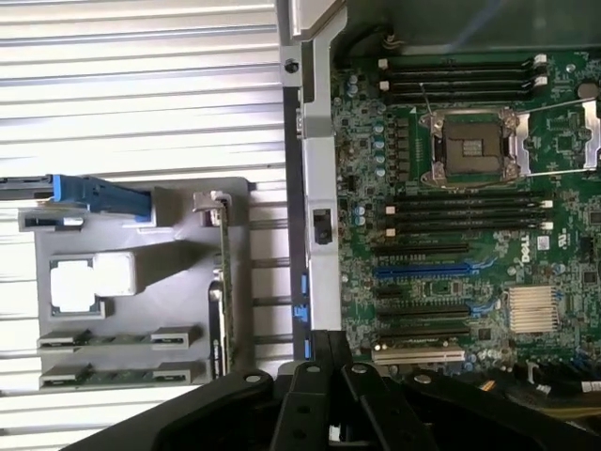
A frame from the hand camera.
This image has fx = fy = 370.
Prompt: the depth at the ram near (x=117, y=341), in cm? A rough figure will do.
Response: 36 cm

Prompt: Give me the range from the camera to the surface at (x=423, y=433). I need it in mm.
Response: 74 mm

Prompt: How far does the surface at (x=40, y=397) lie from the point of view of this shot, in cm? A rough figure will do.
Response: 38 cm

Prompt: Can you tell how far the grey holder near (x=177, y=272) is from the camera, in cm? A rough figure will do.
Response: 34 cm

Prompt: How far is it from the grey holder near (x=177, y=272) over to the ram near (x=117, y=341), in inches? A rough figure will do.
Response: 4 in

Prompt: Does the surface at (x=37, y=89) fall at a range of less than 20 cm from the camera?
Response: nope

